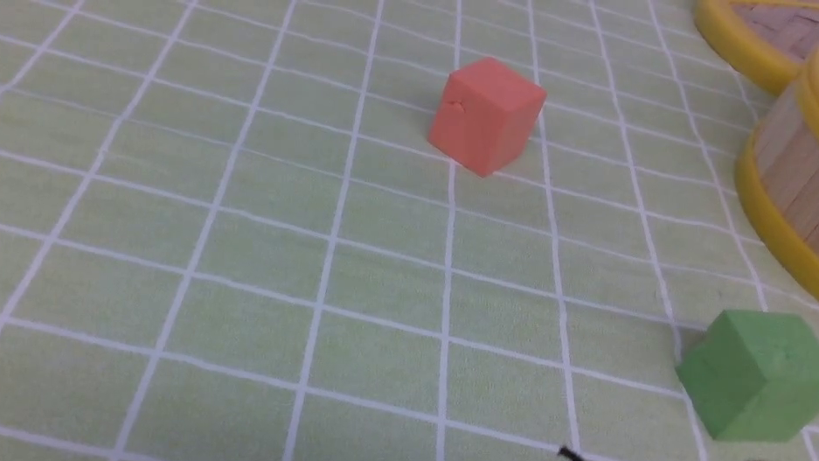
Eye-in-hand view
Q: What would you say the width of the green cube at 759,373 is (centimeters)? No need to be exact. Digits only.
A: 5
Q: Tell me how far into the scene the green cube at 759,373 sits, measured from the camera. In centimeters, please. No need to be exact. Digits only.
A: 27
